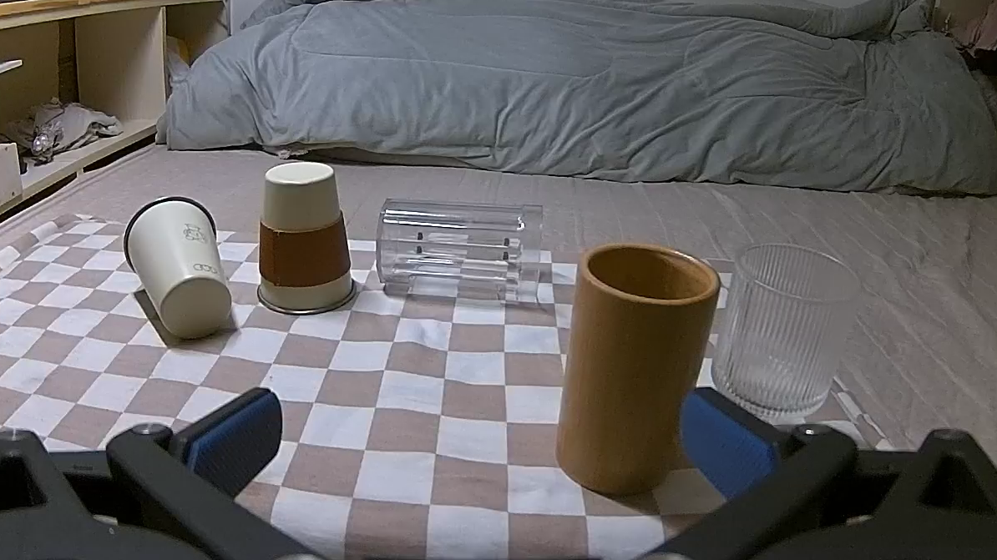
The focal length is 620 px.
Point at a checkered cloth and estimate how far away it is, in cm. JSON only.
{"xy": [420, 411], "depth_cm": 36.9}
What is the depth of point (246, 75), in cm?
110.2
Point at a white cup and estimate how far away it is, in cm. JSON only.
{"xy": [169, 241], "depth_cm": 42.8}
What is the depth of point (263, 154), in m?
1.12
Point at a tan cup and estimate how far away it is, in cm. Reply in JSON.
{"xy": [642, 313], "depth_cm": 26.7}
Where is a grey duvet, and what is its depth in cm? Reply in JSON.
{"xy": [484, 72], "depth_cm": 115.0}
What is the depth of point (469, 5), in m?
1.29
